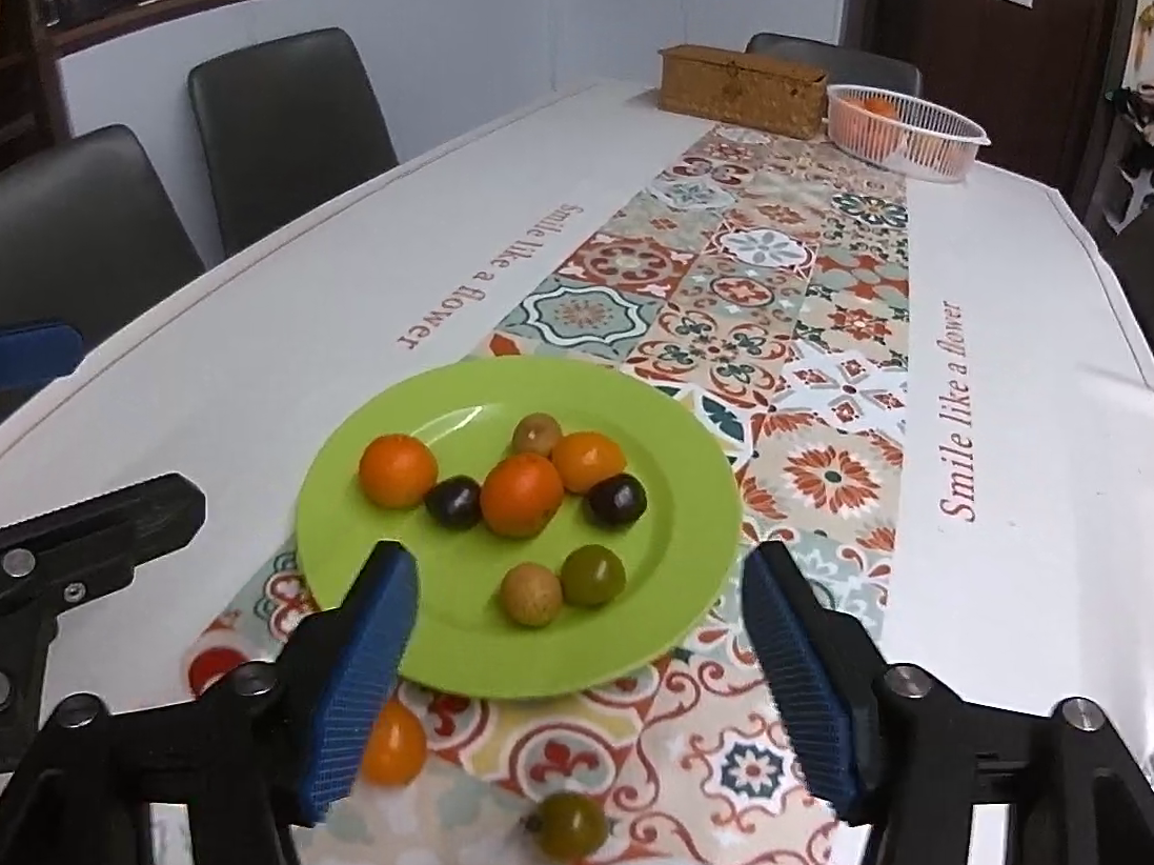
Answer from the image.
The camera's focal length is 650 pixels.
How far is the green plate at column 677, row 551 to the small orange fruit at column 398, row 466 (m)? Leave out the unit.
0.14
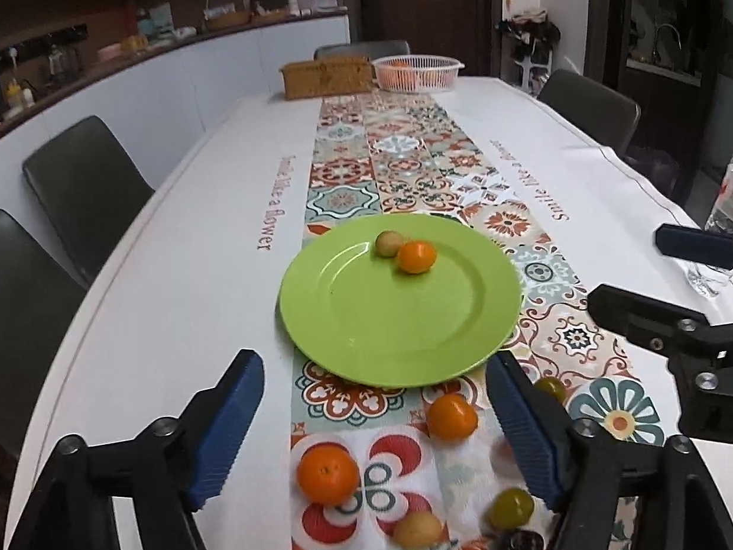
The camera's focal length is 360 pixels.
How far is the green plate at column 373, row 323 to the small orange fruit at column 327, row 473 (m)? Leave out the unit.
0.14
